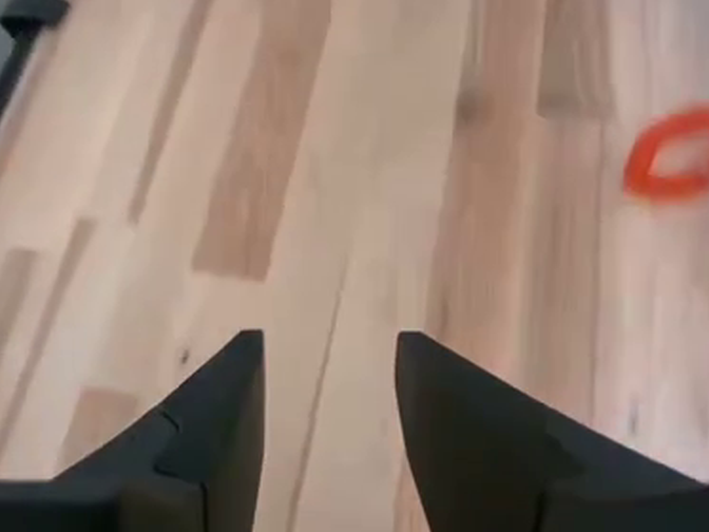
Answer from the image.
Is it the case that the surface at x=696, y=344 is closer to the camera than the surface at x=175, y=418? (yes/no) no
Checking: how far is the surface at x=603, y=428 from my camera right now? Looks like 28.7 cm.
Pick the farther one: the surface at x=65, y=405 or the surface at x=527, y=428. I'd go with the surface at x=65, y=405.
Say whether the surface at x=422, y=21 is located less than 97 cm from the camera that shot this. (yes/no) yes
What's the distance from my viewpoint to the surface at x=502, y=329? Somewhere near 31.0 cm.
